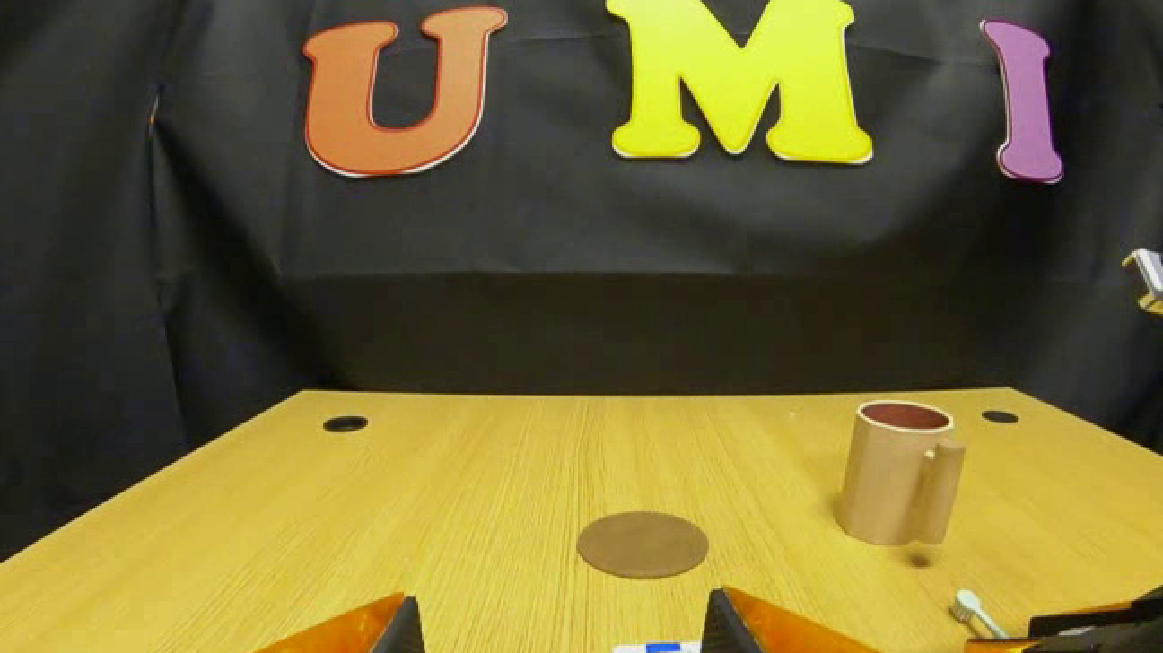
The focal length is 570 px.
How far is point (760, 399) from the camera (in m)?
0.701
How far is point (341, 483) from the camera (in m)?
0.452
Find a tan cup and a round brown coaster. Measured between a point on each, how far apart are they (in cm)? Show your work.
Tan cup: pixel (905, 458), depth ~ 31.9 cm
Round brown coaster: pixel (641, 542), depth ~ 36.6 cm
Offset in the image plane ~ 18.0 cm
Depth offset = 36.6 - 31.9 = 4.7 cm
Distance = sqrt(offset in the image plane**2 + depth offset**2) = sqrt(18.0**2 + 4.7**2) = 18.6 cm
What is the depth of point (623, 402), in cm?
68.8
